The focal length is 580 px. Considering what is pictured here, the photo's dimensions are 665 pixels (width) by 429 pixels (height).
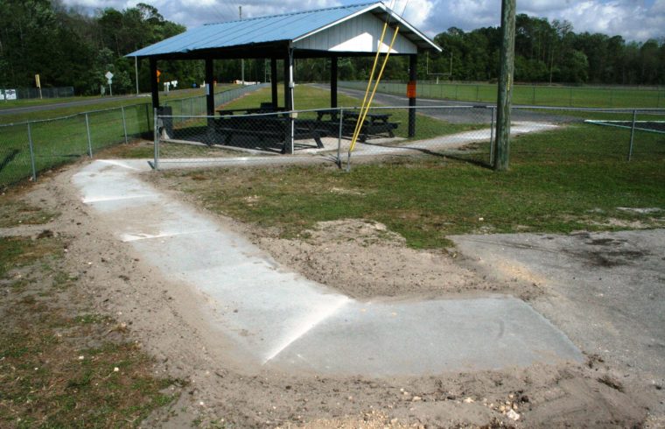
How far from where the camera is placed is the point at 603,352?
471cm

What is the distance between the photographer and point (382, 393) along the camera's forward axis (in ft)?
13.4

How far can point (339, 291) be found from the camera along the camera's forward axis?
5969mm

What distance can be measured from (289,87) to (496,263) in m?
9.67

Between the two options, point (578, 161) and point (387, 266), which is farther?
point (578, 161)

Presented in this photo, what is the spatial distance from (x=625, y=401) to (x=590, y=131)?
63.3ft

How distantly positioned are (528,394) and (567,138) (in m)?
16.6

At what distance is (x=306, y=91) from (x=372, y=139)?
42702 mm

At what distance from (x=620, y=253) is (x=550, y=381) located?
3.64 m

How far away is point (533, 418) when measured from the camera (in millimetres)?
3814

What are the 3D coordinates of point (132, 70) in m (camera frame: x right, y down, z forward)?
(-27.34, -19.68, 79.88)

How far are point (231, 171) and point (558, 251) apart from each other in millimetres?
7725

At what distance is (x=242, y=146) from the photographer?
17.1 meters

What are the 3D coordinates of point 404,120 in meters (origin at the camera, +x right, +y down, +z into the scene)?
(3.18, -4.14, 25.73)

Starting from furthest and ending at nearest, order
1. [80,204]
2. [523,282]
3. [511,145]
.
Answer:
[511,145] > [80,204] > [523,282]

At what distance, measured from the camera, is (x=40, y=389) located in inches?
161

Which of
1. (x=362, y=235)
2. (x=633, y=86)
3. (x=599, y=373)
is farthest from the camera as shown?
(x=633, y=86)

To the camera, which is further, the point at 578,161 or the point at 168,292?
the point at 578,161

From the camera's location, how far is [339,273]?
6.46m

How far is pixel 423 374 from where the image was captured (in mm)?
4332

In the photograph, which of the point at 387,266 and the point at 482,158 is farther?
the point at 482,158

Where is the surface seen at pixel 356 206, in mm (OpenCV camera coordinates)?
(396, -137, 9617)

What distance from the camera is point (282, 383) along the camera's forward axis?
421cm
